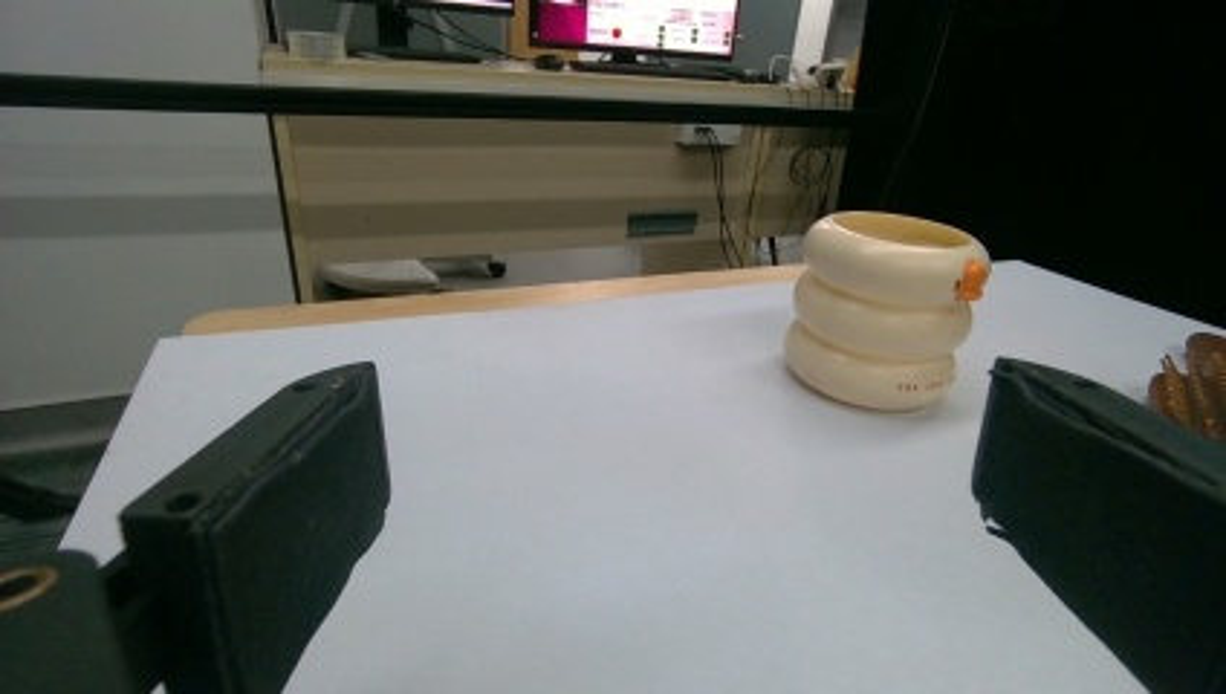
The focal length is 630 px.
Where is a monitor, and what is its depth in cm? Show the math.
Location: (631, 30)
Opposite edges: (530, 31), (735, 31)
Size in pixels = 735 - 530 = 205 px
Actual size ≈ 60.3 cm
Distance from the camera = focal length * actual size / size in pixels = 630 * 60.3 / 205 = 185.3 cm
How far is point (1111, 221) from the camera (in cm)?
127.7
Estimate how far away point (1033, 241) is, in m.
1.431
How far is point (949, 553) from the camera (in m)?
0.265
